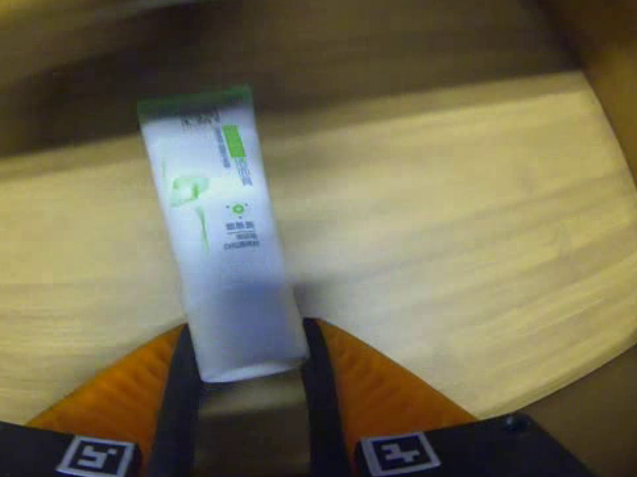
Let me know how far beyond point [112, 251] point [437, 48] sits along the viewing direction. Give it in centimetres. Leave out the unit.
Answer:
4.0
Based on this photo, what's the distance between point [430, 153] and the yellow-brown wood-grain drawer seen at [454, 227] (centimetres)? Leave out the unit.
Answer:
4.3
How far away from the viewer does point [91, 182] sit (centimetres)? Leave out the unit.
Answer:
18.1
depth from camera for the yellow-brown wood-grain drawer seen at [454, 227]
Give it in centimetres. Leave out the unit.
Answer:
20.1
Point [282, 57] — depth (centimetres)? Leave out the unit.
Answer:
20.5
